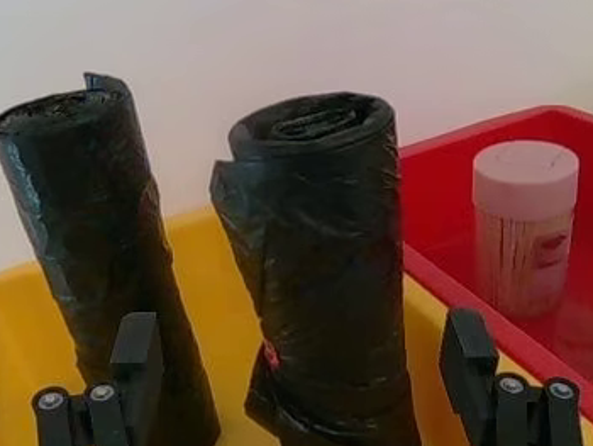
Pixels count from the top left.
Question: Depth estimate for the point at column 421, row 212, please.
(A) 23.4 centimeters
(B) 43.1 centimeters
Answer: (B)

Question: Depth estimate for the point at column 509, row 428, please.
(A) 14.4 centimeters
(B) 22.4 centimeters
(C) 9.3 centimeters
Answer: (A)

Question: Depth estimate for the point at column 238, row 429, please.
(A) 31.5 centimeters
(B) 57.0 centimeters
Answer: (A)

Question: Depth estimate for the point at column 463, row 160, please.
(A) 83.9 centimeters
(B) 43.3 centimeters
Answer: (B)

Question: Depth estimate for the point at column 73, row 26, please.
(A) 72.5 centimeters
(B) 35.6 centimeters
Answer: (B)

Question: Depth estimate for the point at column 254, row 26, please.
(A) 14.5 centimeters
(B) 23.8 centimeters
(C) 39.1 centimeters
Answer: (C)

